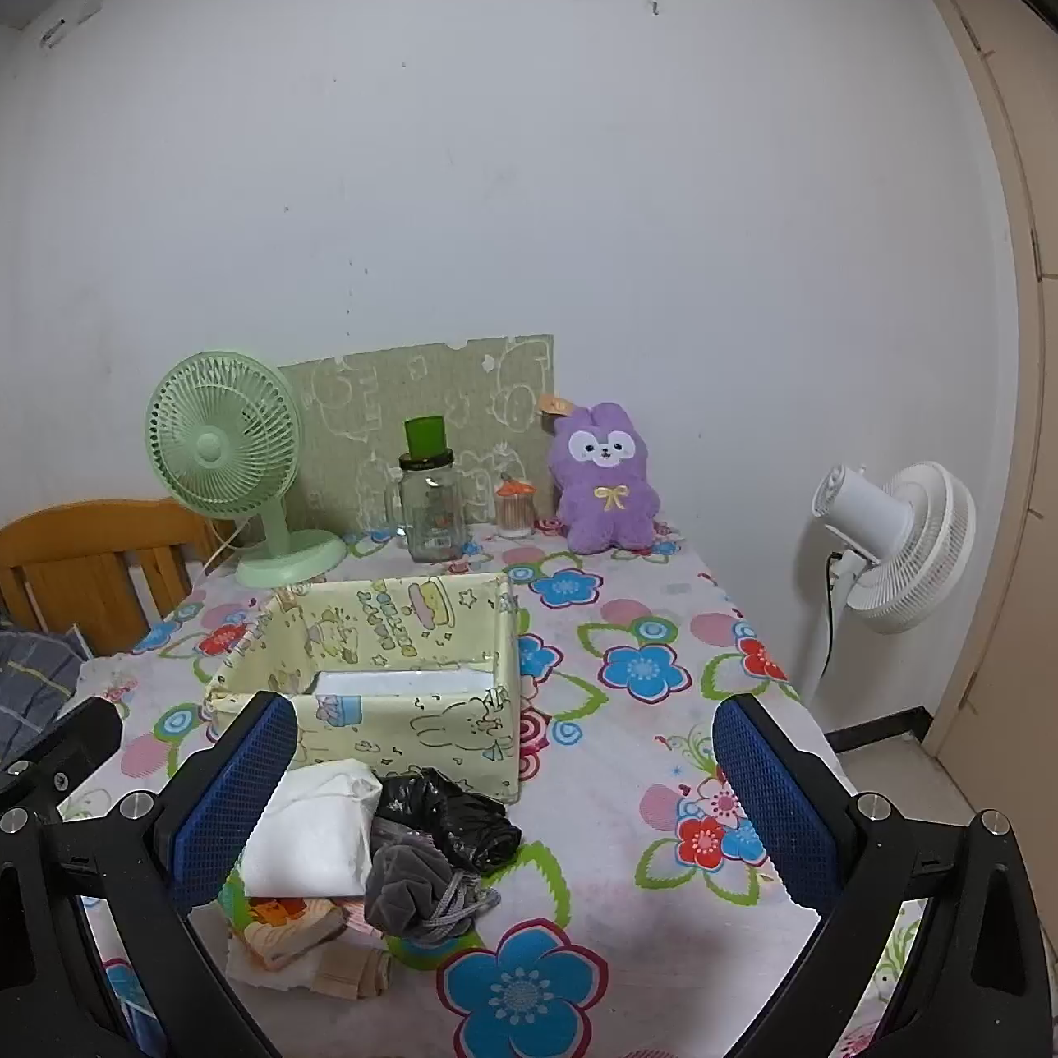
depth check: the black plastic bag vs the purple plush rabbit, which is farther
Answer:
the purple plush rabbit
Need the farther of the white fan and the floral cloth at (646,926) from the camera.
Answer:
the white fan
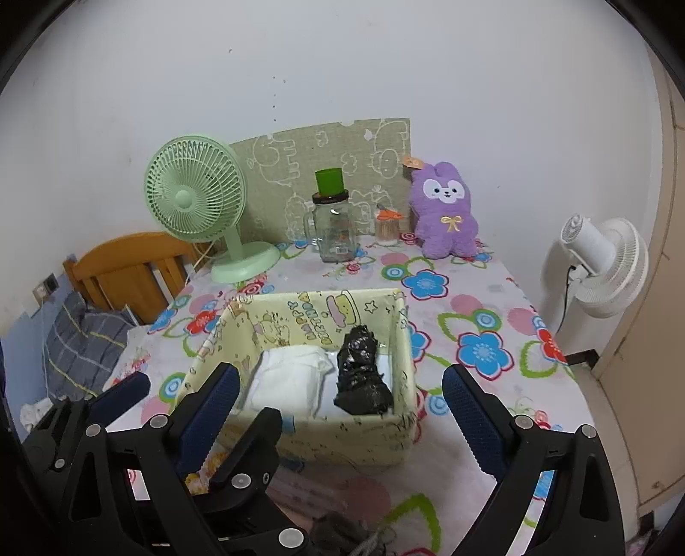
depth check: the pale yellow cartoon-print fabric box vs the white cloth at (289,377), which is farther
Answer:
the pale yellow cartoon-print fabric box
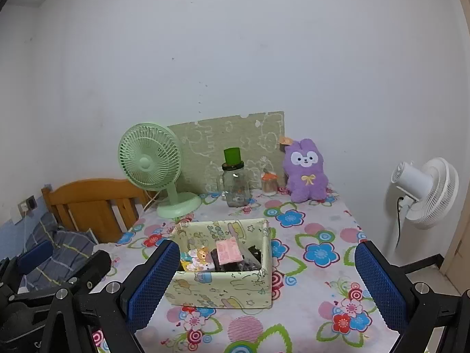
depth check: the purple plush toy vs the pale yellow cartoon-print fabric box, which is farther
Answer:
the purple plush toy
